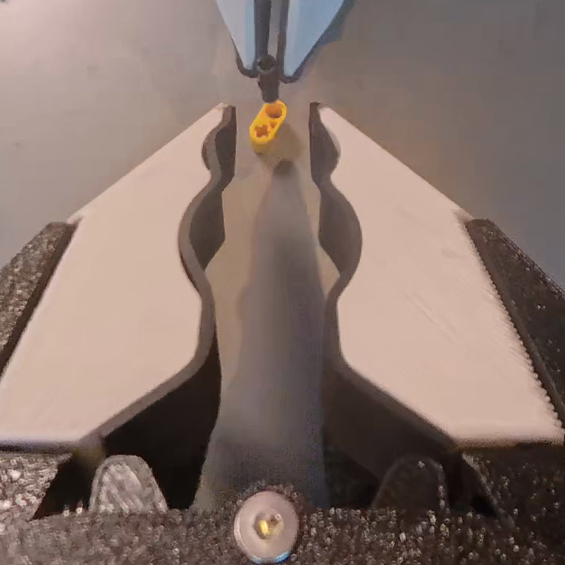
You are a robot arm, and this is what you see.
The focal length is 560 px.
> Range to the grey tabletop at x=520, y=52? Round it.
Roughly 7 inches.
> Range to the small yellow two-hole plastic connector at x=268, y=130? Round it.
Roughly 6 inches.
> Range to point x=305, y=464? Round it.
Roughly 6 inches.
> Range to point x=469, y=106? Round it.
Roughly 7 inches.
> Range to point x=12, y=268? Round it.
Roughly 3 inches.
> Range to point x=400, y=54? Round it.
Roughly 7 inches.
